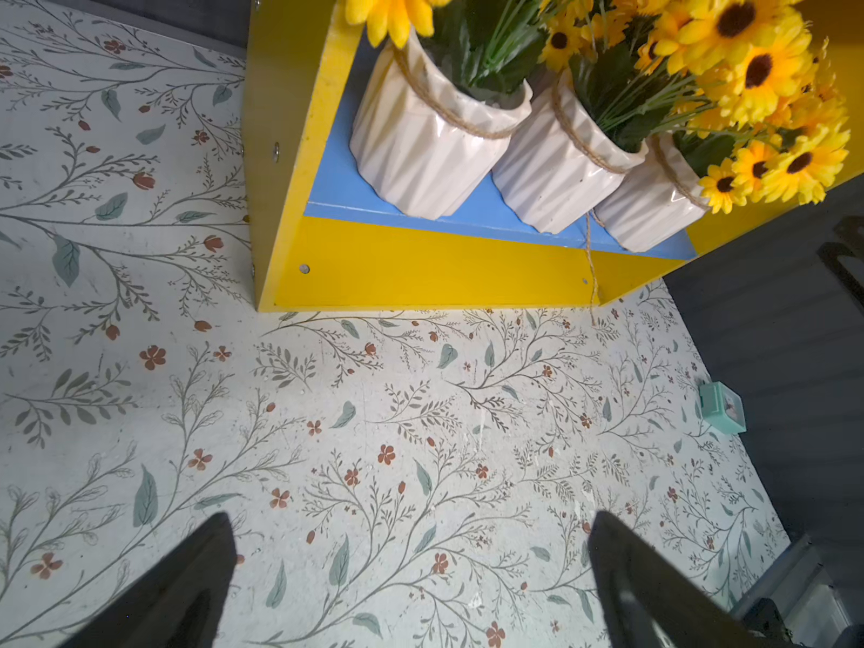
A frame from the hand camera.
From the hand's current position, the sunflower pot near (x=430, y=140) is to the right.
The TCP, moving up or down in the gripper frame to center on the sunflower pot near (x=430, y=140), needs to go 3 in up.
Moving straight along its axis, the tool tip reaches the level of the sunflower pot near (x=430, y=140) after 6 in.
